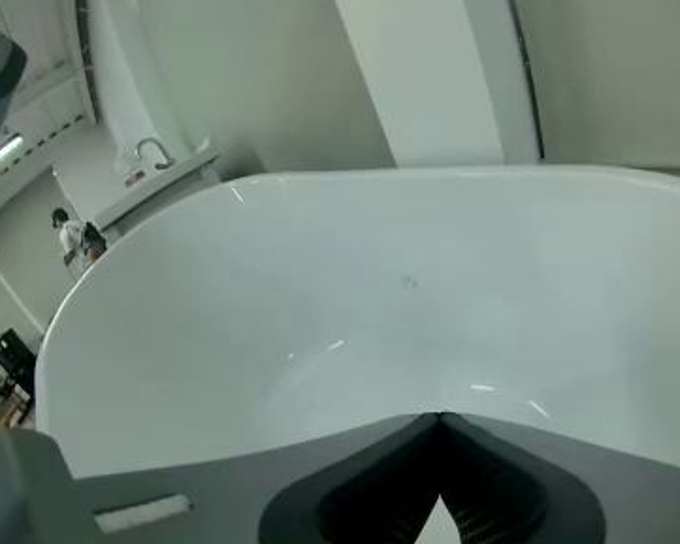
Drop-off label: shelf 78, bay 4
Operator: Looking at this photo, what's the depth of the basin at pixel (498,272)? Give it in cm. No need to be exact.
Robot: 38 centimeters.
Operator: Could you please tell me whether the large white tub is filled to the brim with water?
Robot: No, the tub is not filled with water.
Operator: Tell me how much more distant the spot at (189,258) is than the spot at (373,368). Give it in cm. No need to be exact.
Robot: 19 centimeters.
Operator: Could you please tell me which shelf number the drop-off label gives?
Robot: Shelf 78
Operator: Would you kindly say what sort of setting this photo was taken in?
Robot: Indoors, in a large workshop-like room
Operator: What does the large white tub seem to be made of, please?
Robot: It seems to be made of glossy acrylic or glazed ceramic.
Operator: Tell me how far it is between the spot at (189,258) and the basin at pixel (498,272). Give it in cm. No need to be exact.
Robot: 86 centimeters.
